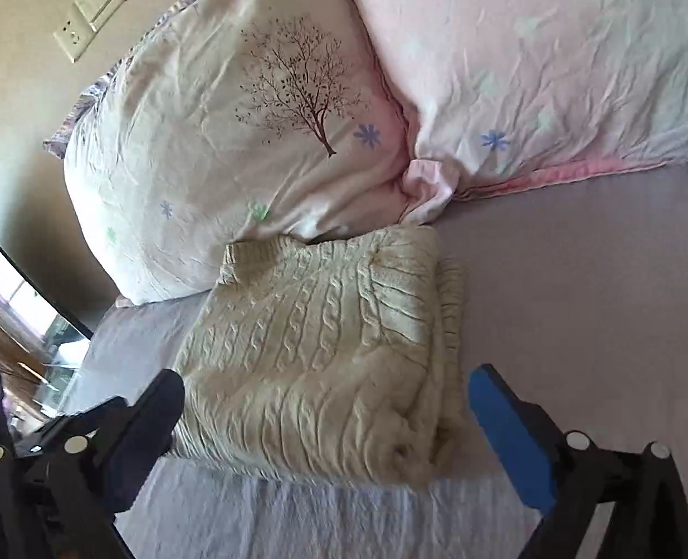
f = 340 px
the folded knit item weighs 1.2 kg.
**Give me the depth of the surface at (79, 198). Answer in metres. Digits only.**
0.412

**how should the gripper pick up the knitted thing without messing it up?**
grip it gently through all the folded layers and lift slowly so it doesn't unfold or snag.

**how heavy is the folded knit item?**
it weighs 1.2 kg.

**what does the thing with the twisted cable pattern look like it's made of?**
knitted yarn

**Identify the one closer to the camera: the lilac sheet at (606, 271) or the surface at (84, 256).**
lilac sheet at (606, 271)

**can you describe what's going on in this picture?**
a folded beige cable-knit item is lying on a bed with a greyish-purple sheet. behind it are two pale pillows with pink areas and small flower prints, one of them also showing a bare tree. two dark gripper fingers reach in from the bottom corners, on either side of the knit.

